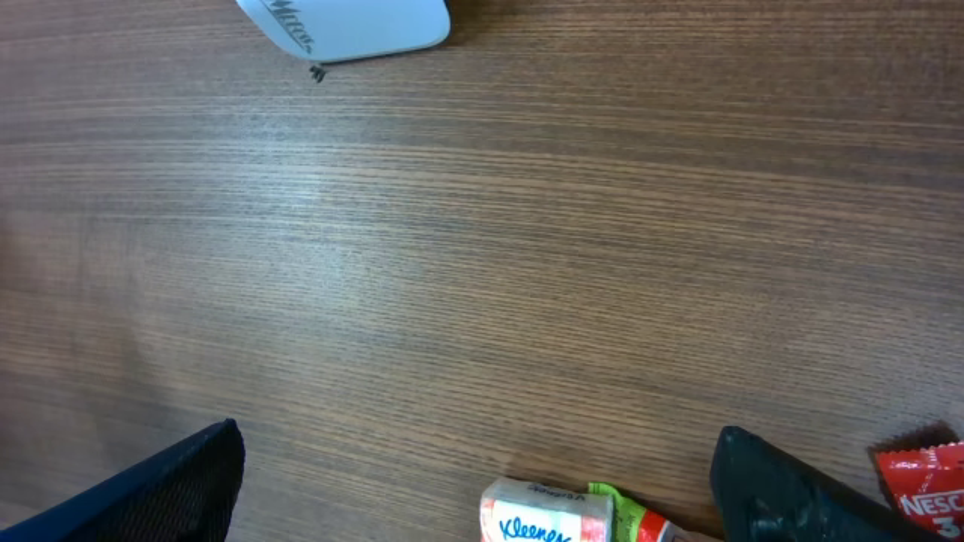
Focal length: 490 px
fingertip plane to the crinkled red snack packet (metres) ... 0.064
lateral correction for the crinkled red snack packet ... right
